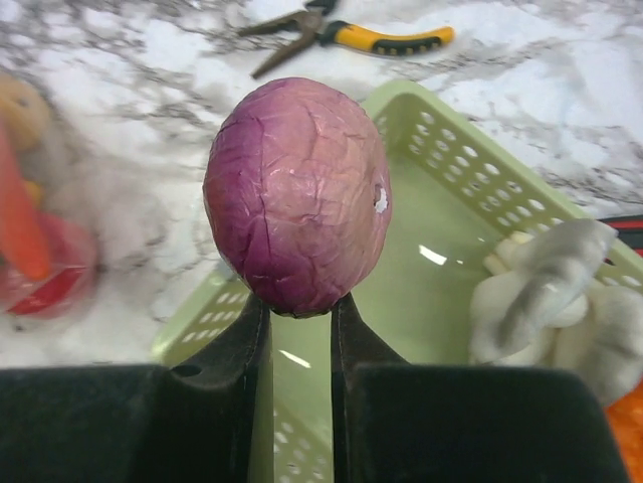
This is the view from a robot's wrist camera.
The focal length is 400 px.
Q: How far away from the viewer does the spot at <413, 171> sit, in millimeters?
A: approximately 279 millimeters
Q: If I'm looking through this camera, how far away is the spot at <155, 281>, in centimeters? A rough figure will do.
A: approximately 30 centimeters
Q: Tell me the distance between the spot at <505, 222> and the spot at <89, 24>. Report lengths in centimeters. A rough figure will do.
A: approximately 37 centimeters
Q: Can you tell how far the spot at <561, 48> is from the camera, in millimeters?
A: approximately 282 millimeters
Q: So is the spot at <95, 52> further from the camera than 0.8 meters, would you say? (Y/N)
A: N
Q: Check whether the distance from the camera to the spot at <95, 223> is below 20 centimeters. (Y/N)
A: N
